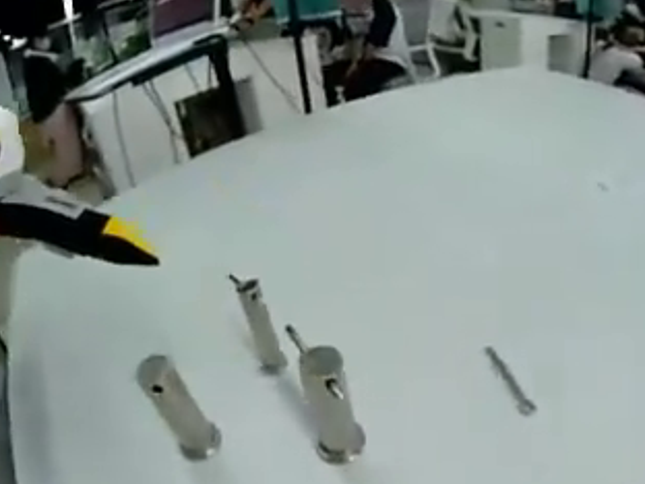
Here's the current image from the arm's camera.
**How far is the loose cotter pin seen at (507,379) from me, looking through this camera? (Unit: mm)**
222

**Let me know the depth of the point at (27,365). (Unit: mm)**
313

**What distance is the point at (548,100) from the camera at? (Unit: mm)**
700

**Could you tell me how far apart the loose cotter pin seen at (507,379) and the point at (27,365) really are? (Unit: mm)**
378

